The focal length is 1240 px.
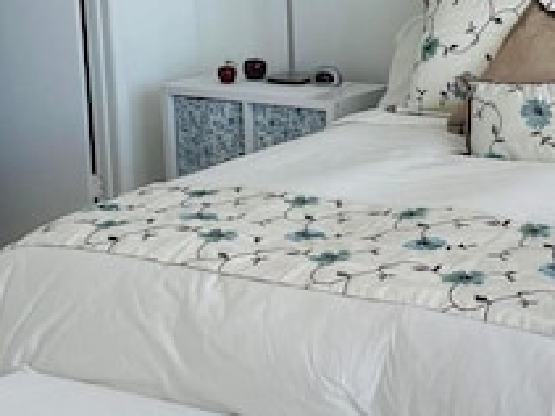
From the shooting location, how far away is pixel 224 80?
4.10 meters

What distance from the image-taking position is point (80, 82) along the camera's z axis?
4241mm

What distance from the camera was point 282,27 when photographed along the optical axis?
428cm

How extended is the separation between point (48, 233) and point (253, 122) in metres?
1.60

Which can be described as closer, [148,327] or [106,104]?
[148,327]

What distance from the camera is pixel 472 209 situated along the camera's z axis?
93.2 inches

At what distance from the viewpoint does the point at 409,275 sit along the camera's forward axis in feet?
6.66

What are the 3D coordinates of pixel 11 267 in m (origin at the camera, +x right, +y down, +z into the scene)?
(-0.50, 0.11, 2.40)

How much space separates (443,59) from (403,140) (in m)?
0.33

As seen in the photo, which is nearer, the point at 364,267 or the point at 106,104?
the point at 364,267

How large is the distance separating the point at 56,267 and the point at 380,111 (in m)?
1.39

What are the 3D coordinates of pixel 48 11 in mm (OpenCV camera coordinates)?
(-758, -654, 4232)

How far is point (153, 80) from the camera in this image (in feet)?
14.2

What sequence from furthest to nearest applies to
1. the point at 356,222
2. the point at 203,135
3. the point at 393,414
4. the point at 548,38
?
the point at 203,135
the point at 548,38
the point at 356,222
the point at 393,414

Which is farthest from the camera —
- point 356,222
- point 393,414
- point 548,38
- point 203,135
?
point 203,135

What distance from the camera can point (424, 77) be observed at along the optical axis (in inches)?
130

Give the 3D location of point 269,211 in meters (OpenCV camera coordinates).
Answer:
(-0.01, 0.01, 2.45)

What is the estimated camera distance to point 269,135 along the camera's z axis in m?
3.96

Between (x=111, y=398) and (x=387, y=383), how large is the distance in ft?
1.59

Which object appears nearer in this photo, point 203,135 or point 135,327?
point 135,327

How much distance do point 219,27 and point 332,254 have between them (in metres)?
2.39

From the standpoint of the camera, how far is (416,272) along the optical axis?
204cm

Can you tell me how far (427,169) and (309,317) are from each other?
0.87 meters
